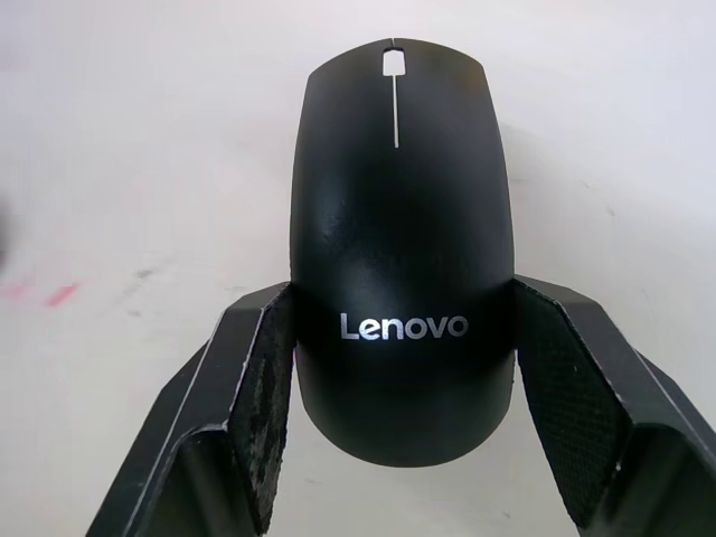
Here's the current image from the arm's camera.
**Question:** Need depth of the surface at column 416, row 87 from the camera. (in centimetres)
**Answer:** 10.1 centimetres, roughly.

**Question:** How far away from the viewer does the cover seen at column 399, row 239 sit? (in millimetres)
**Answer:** It's roughly 88 millimetres from the lens.

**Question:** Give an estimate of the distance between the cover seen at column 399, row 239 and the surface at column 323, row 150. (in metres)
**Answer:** The distance is about 0.030 metres.

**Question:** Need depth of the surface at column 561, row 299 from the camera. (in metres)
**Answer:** Estimated at 0.075 metres.

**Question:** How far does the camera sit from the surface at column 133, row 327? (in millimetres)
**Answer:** Close to 161 millimetres.

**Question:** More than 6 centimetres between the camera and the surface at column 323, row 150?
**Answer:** yes

